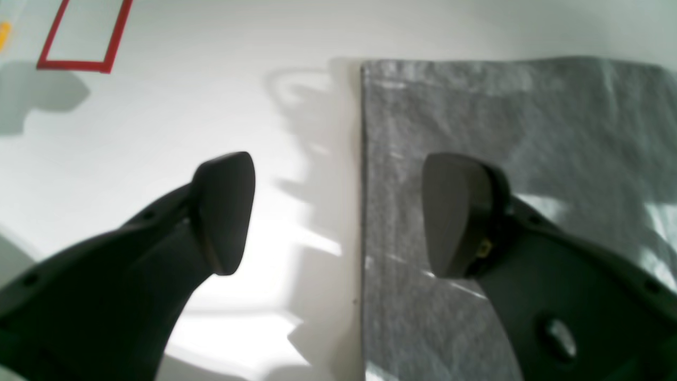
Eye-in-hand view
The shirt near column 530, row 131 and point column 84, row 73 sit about 15.9 inches from each other.
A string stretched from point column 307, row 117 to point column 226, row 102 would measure 2.9 inches.
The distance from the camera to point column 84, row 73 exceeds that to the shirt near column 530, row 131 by 2.6 inches.
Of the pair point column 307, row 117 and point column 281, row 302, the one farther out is point column 307, row 117.
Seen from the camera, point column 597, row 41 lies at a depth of 8.9 inches.
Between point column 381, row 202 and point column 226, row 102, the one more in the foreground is point column 381, row 202.
